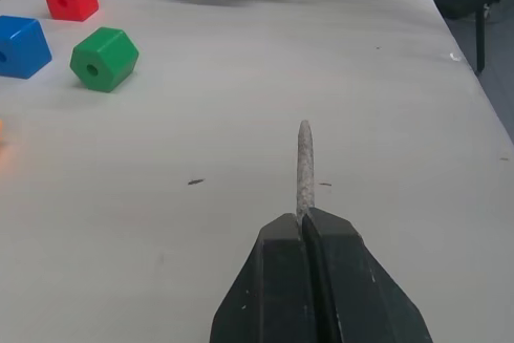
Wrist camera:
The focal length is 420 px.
If a printed copy of the photo were rotated by 180 degrees once, where would the blue block located at (x=11, y=43) be, right or left?
right
Sliding the green block located at (x=104, y=59) toward the blue block located at (x=11, y=43)? Push it right or left, as the camera sees it?
left
For someone facing the lens head-on, which arm, left or right, would have to reach across their body to touch the green block located at (x=104, y=59)?
left
